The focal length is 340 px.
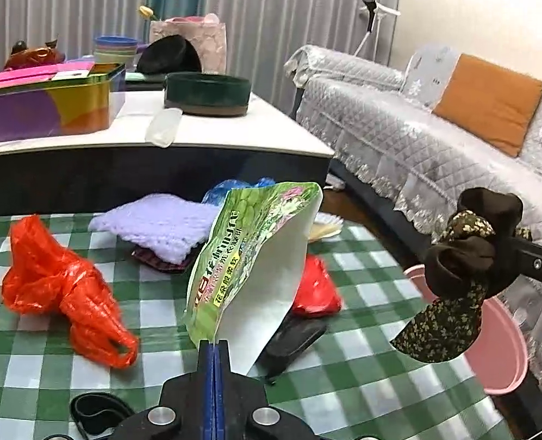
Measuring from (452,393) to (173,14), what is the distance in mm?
2150

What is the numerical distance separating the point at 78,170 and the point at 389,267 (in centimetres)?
40.3

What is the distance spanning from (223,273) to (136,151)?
27.4cm

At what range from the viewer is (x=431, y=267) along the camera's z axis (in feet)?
0.56

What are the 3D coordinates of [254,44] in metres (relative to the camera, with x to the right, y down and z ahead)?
(-0.063, -1.182, 2.026)

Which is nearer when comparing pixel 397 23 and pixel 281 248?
pixel 281 248

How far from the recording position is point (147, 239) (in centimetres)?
27.8

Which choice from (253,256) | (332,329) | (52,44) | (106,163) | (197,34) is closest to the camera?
(253,256)

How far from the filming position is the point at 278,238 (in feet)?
0.45

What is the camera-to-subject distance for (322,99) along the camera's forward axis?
153.1 cm

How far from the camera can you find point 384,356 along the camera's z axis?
0.28 metres

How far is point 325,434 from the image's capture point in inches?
8.12

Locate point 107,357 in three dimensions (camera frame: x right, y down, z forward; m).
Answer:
(-0.118, 0.099, 0.208)

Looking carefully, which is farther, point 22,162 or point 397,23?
point 397,23

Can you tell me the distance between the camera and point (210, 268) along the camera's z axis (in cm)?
15.3

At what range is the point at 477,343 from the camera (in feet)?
1.56

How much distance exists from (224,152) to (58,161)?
0.20 metres

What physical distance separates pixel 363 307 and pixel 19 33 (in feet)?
7.75

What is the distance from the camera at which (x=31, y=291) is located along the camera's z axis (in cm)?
20.5

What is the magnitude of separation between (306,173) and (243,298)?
12.93 inches

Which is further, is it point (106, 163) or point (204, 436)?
point (106, 163)

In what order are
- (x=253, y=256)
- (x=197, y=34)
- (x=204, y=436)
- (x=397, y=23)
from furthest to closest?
(x=397, y=23), (x=197, y=34), (x=253, y=256), (x=204, y=436)

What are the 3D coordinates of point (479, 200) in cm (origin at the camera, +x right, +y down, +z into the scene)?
(13.0, -1.7, 17.8)
